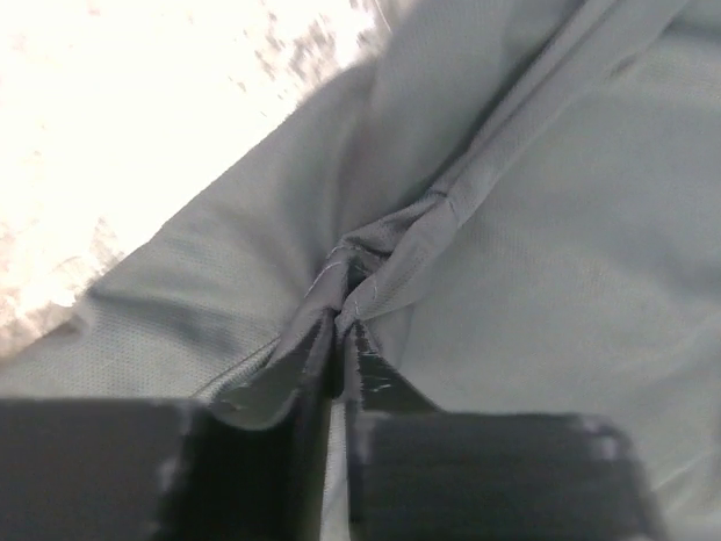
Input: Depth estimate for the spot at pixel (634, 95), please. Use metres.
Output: 0.158 m
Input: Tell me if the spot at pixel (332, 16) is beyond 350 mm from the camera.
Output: Nope
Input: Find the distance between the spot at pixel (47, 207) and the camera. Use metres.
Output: 0.161 m
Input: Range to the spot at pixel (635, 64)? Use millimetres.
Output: 153 mm
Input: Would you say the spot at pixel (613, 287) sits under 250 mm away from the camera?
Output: Yep
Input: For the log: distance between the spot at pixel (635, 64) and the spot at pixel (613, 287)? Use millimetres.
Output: 81 mm
